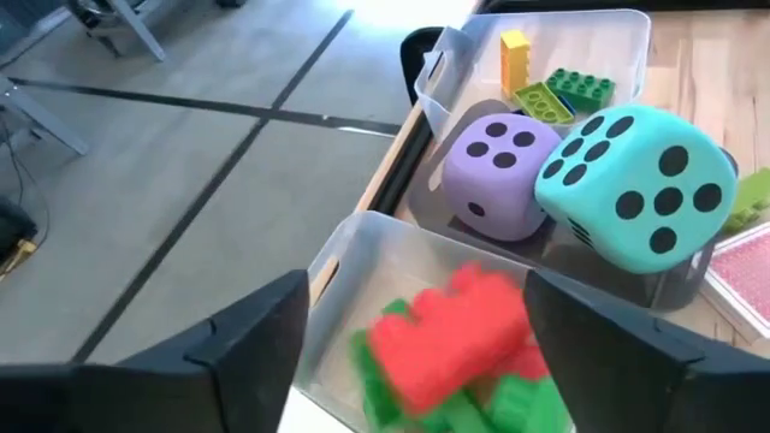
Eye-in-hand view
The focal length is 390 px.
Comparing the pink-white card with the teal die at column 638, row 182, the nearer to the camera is the teal die.
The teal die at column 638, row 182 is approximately 4.1in in width.
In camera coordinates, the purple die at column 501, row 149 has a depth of 11.9in.
